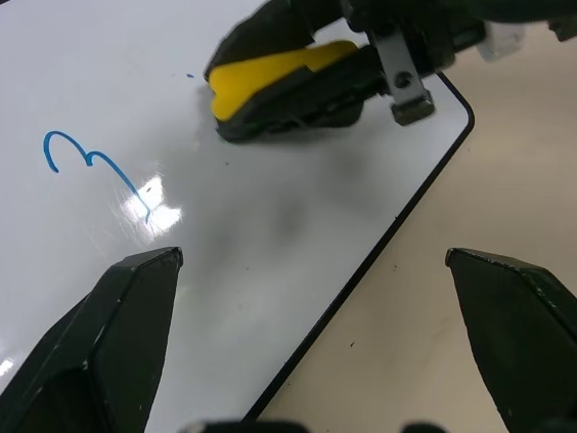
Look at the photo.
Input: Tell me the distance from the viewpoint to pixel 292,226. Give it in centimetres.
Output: 18.9 centimetres
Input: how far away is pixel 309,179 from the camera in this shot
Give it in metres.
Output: 0.199 metres
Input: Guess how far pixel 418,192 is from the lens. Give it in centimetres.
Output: 21.2 centimetres
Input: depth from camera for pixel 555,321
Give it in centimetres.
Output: 6.6 centimetres
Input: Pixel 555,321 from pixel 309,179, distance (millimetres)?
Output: 141 millimetres
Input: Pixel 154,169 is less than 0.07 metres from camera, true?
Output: no
